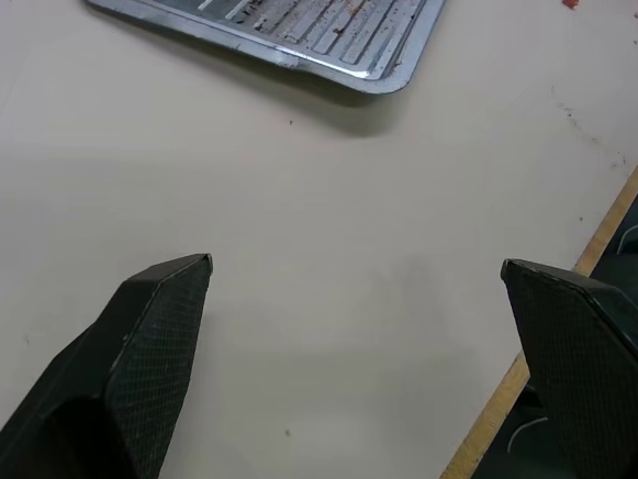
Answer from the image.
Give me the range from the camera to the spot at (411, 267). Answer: 13.3 cm
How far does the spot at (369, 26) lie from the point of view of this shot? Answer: 18.1 cm
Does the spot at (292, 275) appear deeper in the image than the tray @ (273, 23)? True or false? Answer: false
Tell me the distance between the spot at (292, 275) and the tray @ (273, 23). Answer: 11.1 cm
